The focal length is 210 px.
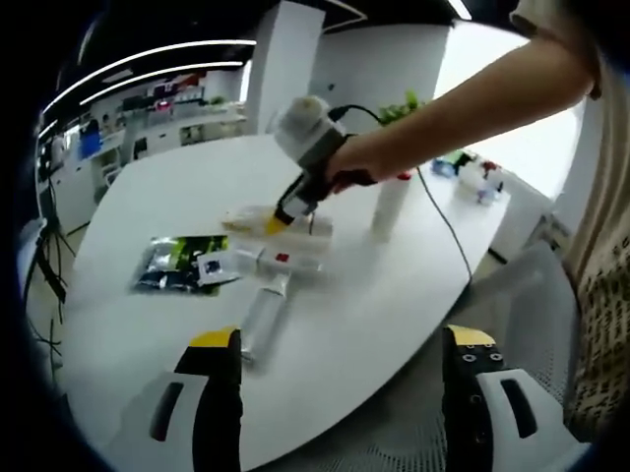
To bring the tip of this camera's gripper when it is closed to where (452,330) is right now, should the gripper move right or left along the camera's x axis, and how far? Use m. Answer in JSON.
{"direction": "right", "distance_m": 0.069}

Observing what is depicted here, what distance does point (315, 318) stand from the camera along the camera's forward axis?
0.769 feet

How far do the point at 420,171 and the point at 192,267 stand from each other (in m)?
0.989

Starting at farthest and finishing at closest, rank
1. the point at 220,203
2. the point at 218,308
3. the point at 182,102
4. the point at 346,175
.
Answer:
the point at 182,102 → the point at 220,203 → the point at 346,175 → the point at 218,308

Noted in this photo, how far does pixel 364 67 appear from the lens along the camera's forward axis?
2166mm

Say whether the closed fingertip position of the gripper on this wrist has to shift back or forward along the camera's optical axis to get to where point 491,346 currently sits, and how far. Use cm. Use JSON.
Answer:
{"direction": "back", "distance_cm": 5.2}

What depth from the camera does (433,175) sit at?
0.915 meters

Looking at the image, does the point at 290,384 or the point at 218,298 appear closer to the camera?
the point at 290,384

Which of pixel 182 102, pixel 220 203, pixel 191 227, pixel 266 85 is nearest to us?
pixel 191 227

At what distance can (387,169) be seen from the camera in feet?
0.723

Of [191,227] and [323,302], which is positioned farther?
[191,227]

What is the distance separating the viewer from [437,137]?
0.180 meters

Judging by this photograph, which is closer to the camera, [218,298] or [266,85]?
[218,298]

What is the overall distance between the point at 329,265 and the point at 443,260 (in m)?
0.227

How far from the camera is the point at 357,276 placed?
0.300 meters

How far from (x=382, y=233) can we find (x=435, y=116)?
0.248 metres

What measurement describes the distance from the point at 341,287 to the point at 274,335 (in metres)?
0.113

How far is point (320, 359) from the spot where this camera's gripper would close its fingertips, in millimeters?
101

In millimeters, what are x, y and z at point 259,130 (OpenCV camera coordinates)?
(-1007, -1477, 2333)

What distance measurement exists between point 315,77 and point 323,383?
153.00 inches

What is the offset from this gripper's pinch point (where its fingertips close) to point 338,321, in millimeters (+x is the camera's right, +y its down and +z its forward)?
(5, 43, 111)

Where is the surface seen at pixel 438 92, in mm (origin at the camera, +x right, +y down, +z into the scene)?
(1205, -1753, 1756)

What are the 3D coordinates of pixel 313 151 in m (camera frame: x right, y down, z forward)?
(-0.025, -0.103, 0.221)

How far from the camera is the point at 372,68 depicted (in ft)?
6.920

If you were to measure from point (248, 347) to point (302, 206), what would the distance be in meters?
0.178

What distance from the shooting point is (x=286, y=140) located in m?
0.214

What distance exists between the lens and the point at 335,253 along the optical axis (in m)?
0.333
